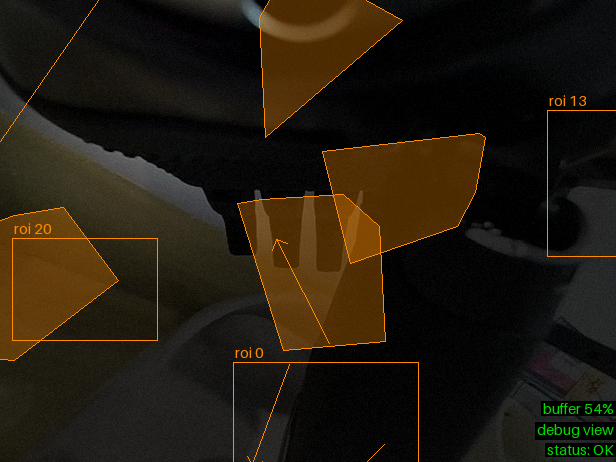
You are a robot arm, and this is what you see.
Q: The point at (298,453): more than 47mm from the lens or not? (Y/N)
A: Y
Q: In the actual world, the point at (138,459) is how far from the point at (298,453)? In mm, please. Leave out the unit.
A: 66
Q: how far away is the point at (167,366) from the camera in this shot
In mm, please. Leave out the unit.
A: 148
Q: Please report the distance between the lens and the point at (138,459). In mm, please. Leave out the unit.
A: 118
